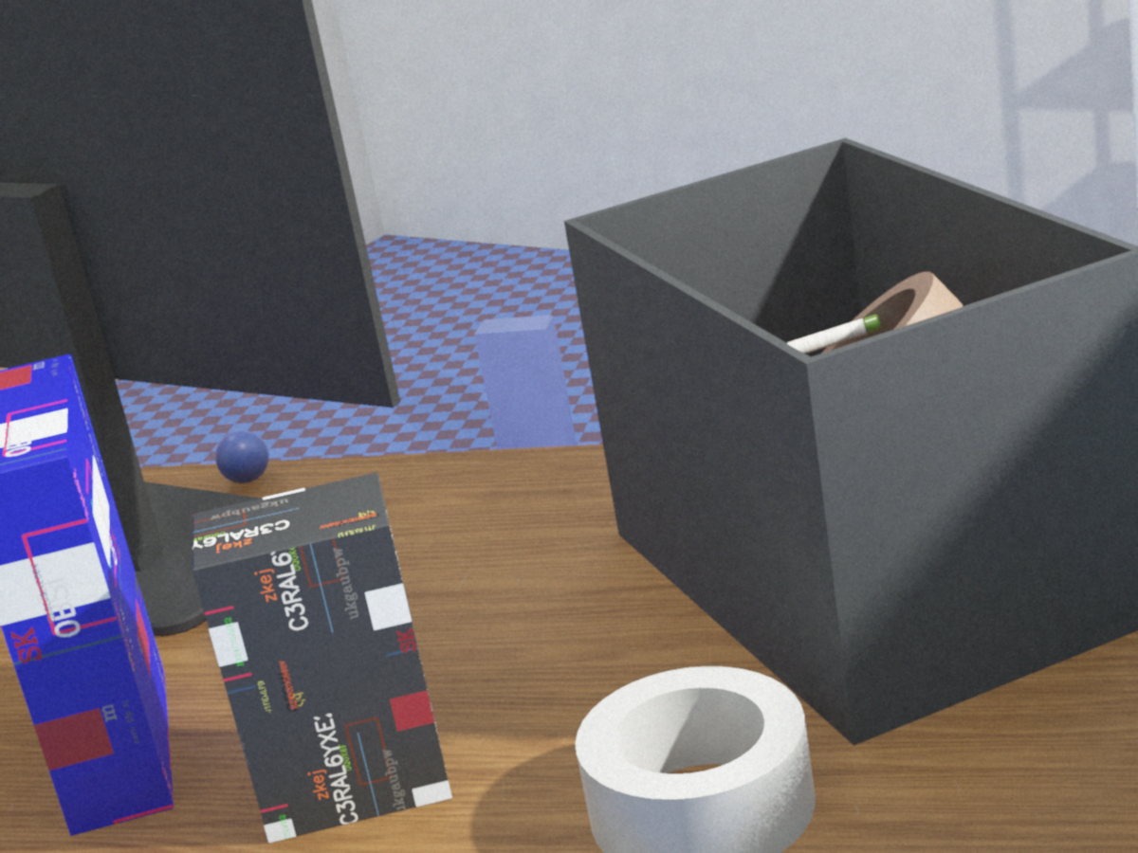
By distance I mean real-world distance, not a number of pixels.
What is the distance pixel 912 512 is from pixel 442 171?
148.40 inches

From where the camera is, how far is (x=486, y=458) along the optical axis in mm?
1410

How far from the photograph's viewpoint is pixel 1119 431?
1.009 meters

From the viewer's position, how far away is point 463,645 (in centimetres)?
116.8

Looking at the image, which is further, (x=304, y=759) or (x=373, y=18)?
(x=373, y=18)

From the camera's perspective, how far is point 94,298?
125.2cm

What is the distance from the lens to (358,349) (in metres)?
1.147

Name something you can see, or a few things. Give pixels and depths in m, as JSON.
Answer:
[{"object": "box", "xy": [319, 656], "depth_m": 0.976}]

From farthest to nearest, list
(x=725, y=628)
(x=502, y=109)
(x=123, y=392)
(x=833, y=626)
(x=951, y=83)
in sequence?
(x=502, y=109)
(x=123, y=392)
(x=951, y=83)
(x=725, y=628)
(x=833, y=626)

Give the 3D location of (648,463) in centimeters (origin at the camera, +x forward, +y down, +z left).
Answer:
(117.0, 2.3, -4.8)

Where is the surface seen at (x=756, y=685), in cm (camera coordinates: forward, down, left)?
(98.6, 13.3, -9.6)

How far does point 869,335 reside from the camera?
3.665 feet

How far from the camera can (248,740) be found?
0.988 meters

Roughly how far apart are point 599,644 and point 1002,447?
0.286m

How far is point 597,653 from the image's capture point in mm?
1134

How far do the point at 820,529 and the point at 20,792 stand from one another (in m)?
0.488

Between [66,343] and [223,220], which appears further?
[66,343]

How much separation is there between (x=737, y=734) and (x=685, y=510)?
0.582 feet
